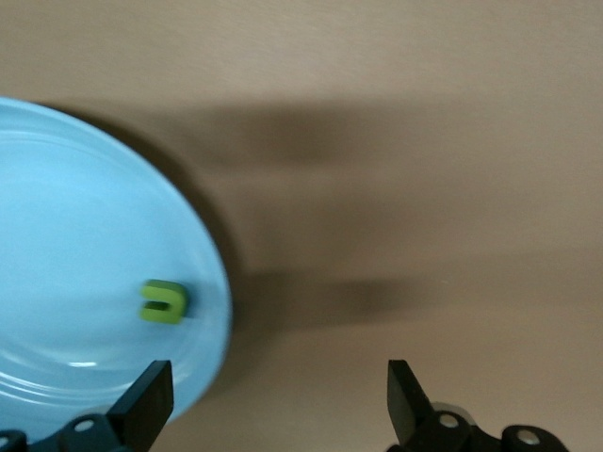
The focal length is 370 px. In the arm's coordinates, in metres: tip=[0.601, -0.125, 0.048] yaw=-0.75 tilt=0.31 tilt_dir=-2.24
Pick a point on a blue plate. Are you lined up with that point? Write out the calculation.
Blue plate: at (56, 236)
Spot straight below the gripper: (283, 300)
Error right in the image: about -0.119 m
Error up in the image: about 0.046 m
Image right, in the arm's axes = (cos(yaw), sin(yaw)) = (cos(-0.75), sin(-0.75)) = (0.732, -0.682)
Image up, in the arm's axes = (-sin(yaw), cos(yaw)) = (0.682, 0.732)
Move = error right * image right + error up * image up = -0.119 * (0.732, -0.682) + 0.046 * (0.682, 0.732) = (-0.056, 0.115) m
New position = tip + move = (0.601, -0.125) + (-0.056, 0.115) = (0.545, -0.010) m
Length of the move = sqrt((-0.056)^2 + 0.115^2) = 0.128 m
Lined up (within 0.02 m)? 0.128 >= 0.02, so no
